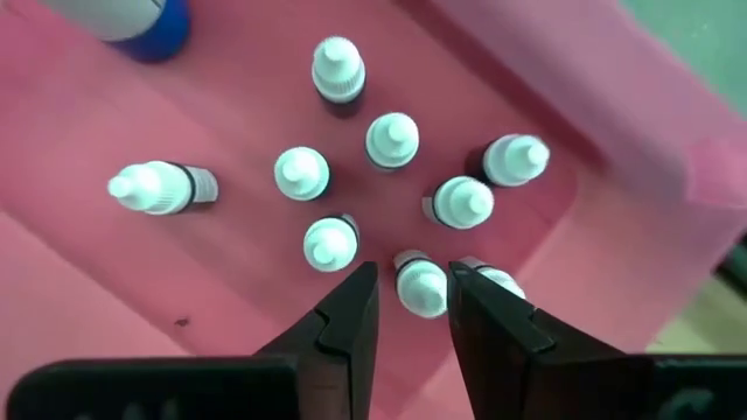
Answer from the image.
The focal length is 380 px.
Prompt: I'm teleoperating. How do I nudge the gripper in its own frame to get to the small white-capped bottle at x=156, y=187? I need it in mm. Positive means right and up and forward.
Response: -78, 23, 12

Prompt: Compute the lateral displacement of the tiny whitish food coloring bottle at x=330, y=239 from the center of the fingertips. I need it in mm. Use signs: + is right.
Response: -26

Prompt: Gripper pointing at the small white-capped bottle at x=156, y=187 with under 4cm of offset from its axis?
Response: Nope

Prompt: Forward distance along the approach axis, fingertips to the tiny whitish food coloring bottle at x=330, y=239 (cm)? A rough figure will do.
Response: 1

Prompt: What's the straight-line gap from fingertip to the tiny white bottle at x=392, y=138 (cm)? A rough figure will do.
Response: 4

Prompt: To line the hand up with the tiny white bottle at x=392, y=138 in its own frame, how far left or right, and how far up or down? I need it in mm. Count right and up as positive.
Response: -7, 36

